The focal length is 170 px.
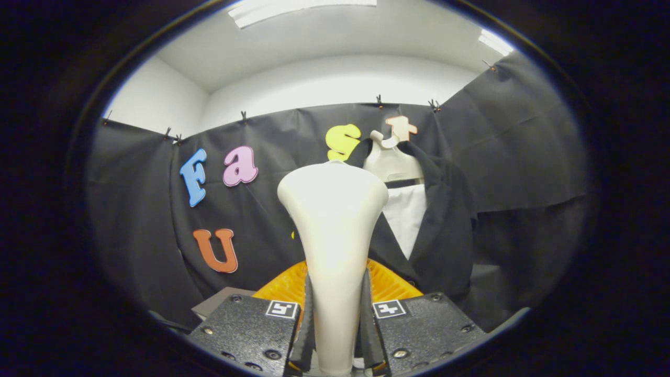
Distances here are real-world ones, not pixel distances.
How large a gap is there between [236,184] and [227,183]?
0.052 m

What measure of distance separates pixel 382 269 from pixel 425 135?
1.039m

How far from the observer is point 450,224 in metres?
0.300

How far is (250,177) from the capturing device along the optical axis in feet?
2.402

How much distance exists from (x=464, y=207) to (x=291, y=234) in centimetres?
67.7

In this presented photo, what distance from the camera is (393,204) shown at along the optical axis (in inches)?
12.32

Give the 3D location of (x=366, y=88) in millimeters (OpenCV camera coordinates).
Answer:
(178, -781, 914)

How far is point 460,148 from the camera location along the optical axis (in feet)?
2.394

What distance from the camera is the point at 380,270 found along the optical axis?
111 mm

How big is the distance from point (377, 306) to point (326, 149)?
807 mm

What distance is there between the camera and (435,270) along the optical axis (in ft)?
0.910

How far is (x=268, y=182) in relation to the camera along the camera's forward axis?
742 mm

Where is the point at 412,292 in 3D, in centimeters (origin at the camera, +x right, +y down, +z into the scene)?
(4.4, 7.1, 7.6)

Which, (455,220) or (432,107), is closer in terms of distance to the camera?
(455,220)

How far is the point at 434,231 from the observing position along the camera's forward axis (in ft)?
0.929

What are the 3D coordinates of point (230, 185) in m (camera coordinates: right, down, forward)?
(-0.549, -0.031, 0.715)

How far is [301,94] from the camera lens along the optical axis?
87.4 cm

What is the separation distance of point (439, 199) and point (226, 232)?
0.894 m

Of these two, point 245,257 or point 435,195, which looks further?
point 245,257

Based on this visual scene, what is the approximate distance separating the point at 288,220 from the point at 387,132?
74.0 centimetres

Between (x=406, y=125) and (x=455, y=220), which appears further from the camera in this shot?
(x=406, y=125)
